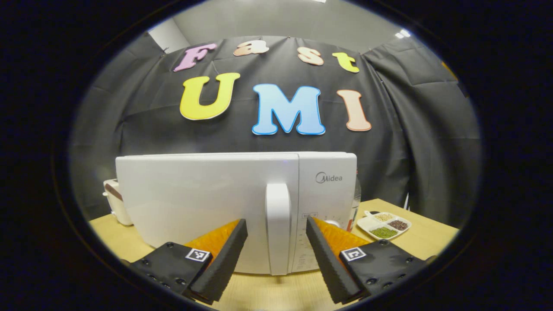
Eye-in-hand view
Okay, the white microwave at (203, 207) versus the spot at (234, 79): which one's closer to the camera?
Answer: the white microwave at (203, 207)
does the camera sit more than 1 meter from the spot at (226, 107)
Answer yes or no.
Answer: no
What's the distance to the spot at (255, 219) from the camera position? In meters, please.
Answer: approx. 0.148 meters
Let me know the depth of the spot at (219, 113). In meters, please.
Answer: approx. 0.591 meters
How far does the camera sit from the spot at (195, 136)? In meters, please.
Answer: approx. 0.563 meters
Depth estimate for the spot at (350, 115), please. In meters, please.
Answer: approx. 0.657 meters
For the log: distance between the white microwave at (203, 207) and the spot at (195, 136)? In meters, please.
Answer: approx. 0.541 meters
